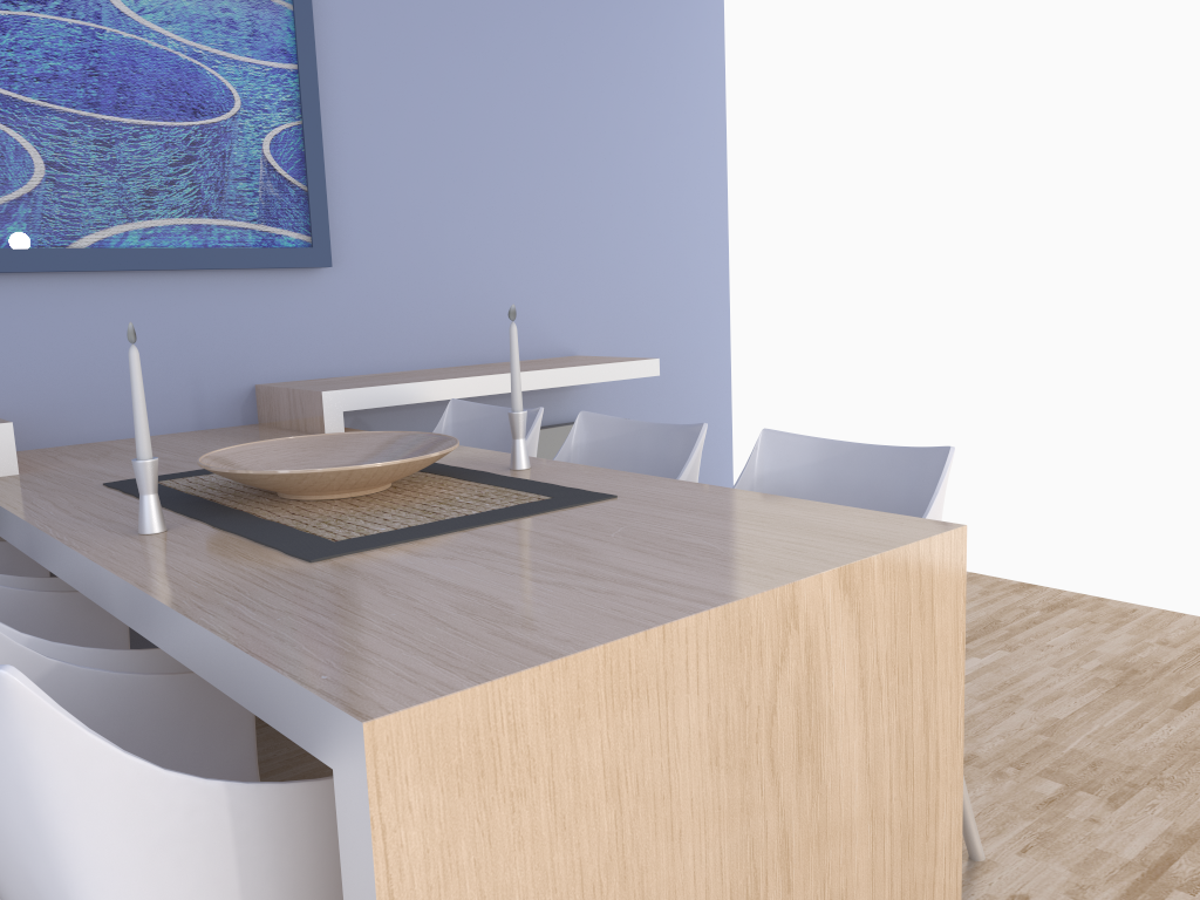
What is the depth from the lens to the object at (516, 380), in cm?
219.2
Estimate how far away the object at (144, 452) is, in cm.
170.6
